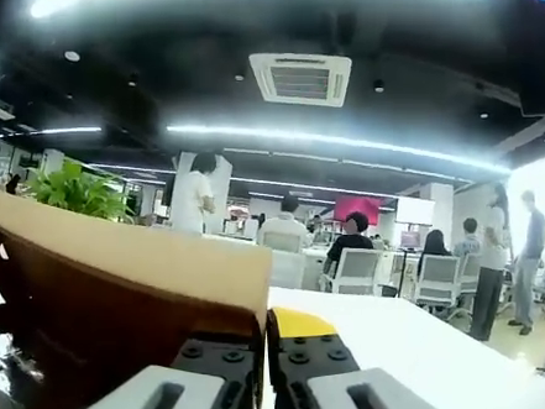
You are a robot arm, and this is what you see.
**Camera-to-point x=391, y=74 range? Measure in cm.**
232

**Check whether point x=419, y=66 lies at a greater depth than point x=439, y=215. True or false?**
False.

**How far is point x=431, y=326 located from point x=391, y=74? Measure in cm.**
256

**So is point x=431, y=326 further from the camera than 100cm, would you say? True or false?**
False.

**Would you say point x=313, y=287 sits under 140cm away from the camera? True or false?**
False.

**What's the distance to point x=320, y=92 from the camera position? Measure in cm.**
256

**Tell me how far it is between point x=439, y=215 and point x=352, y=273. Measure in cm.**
361

